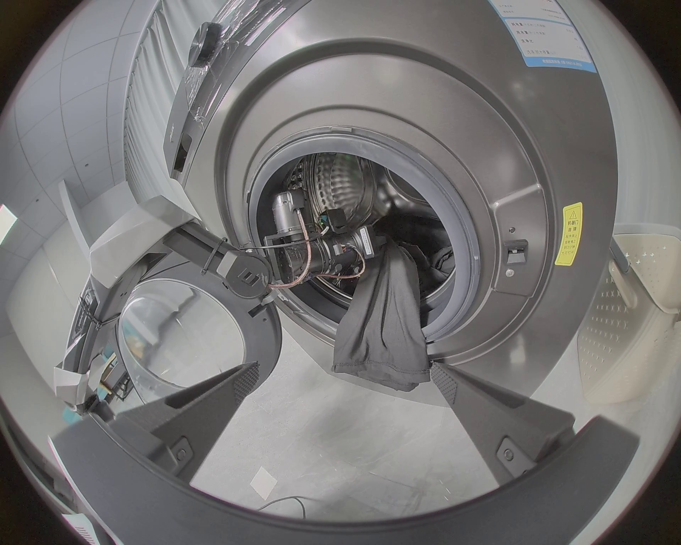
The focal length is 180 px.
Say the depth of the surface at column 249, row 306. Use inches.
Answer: 13.2 in
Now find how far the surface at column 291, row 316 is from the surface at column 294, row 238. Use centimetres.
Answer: 23.9 cm
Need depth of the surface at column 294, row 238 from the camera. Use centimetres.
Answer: 23.1 cm
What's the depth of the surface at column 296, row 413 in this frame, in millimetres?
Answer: 543 mm
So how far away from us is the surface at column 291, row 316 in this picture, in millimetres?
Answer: 412 mm
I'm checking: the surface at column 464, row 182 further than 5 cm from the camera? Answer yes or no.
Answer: yes
